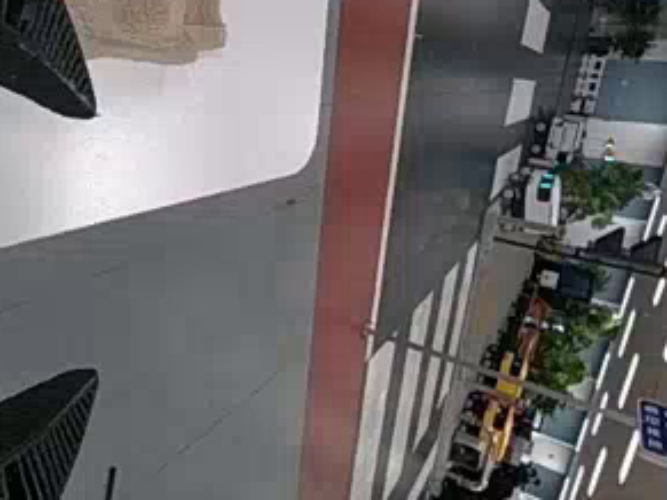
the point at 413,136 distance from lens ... 3.28 m
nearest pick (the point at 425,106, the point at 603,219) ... the point at 425,106
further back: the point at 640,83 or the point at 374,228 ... the point at 640,83
